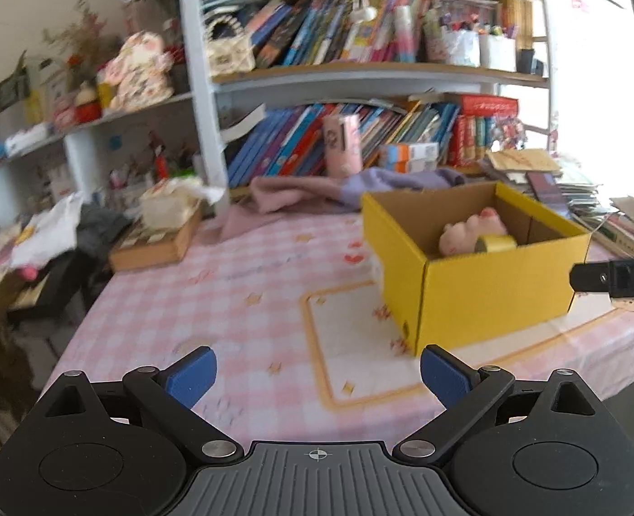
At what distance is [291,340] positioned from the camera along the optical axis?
0.391 m

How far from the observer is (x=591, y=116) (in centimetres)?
102.1

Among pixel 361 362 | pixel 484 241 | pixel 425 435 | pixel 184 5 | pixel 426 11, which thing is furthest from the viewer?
pixel 426 11

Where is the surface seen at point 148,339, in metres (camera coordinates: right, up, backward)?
(-0.228, -0.108, -0.408)

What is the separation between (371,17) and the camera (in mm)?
613

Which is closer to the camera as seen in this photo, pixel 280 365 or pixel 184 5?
pixel 280 365

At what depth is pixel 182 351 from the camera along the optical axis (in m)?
0.386

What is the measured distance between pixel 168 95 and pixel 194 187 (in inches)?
11.02

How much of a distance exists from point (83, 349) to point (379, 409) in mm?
409

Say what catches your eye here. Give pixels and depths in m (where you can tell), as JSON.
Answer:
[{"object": "pig", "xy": [472, 230]}, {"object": "wooden tray", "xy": [160, 235], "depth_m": 0.596}]

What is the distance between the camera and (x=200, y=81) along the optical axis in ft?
2.104

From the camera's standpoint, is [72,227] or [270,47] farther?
[270,47]

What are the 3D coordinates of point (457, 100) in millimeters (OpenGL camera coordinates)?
(407, 463, -853)

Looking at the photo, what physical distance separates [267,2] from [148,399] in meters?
0.859

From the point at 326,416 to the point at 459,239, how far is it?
322mm

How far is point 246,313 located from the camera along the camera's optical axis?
446 millimetres

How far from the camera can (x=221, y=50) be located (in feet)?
2.077

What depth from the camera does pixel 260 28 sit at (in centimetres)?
66.8
